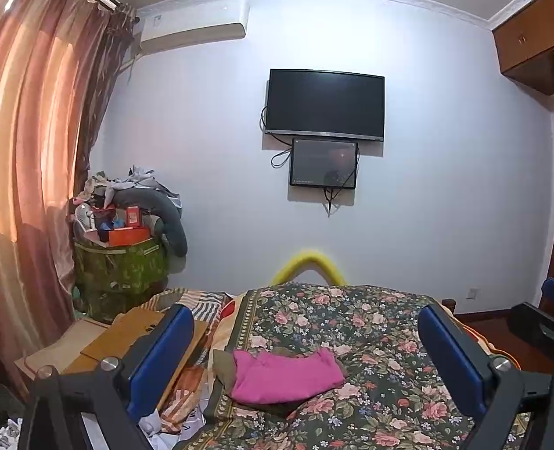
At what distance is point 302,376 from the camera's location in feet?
1.77

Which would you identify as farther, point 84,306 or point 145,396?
point 84,306

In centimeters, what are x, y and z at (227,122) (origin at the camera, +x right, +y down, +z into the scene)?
(-33.9, -67.4, 167.0)

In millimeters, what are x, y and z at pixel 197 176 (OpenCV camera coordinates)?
(-540, -328, 1745)

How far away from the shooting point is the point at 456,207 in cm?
155.8

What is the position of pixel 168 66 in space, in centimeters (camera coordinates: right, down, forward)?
(-85.1, -118.7, 166.6)

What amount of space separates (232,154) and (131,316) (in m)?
1.18

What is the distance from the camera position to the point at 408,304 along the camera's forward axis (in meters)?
0.86

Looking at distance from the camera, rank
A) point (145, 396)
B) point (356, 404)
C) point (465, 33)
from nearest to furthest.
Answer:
1. point (145, 396)
2. point (356, 404)
3. point (465, 33)

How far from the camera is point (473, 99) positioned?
1.42 meters

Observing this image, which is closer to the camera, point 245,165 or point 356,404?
point 356,404

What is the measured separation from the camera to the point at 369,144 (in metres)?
1.58

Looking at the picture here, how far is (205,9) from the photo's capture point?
1.42 metres

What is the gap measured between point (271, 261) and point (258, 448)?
1.40 metres

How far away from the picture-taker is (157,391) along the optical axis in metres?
0.08

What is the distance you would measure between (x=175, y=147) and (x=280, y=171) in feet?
2.50

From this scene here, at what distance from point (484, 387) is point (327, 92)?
66.84 inches

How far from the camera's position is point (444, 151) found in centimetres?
151.5

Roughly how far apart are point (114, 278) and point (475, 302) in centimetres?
257.1

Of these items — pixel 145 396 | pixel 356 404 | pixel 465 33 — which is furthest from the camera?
pixel 465 33

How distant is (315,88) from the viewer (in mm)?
1502

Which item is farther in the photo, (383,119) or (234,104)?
(234,104)

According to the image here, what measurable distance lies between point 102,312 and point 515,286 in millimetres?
3265
